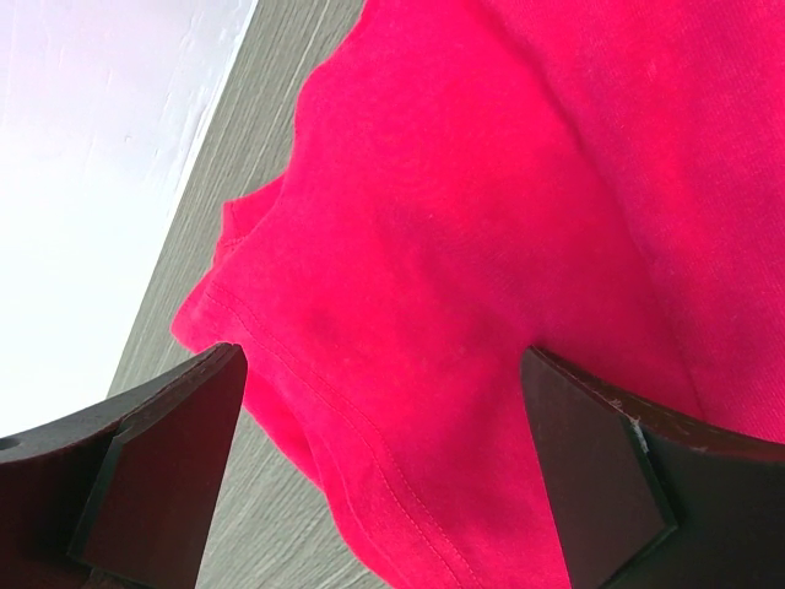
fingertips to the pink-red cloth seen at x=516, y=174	0.067 m
